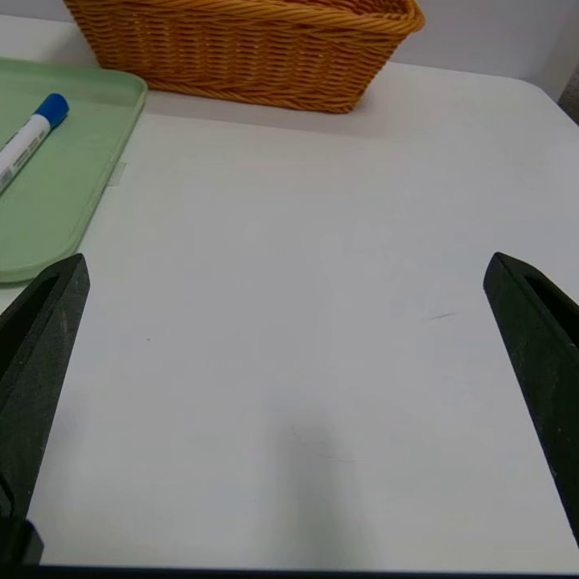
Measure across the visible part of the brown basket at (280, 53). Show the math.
Actual span ≈ 24.1 cm
Edges: (96, 56), (389, 56)
Span in the image = 389 - 96 = 293 px
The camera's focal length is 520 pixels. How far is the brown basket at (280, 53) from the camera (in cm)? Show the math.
Distance = focal length · actual span / span in the image = 520 · 24.1 / 293 = 42.8 cm
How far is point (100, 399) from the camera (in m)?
0.218
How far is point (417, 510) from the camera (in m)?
0.195
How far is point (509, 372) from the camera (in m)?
0.251
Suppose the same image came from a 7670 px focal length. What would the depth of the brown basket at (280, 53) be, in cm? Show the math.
Distance = focal length · actual span / span in the image = 7670 · 24.1 / 293 = 630.9 cm
